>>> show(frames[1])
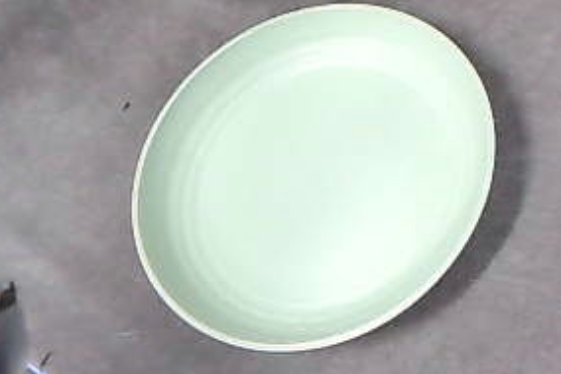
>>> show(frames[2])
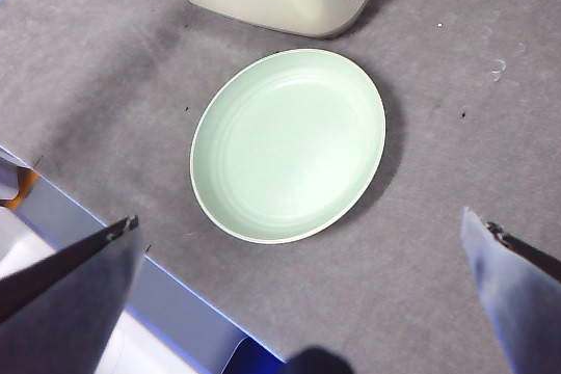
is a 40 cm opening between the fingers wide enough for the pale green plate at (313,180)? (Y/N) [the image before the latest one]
Y
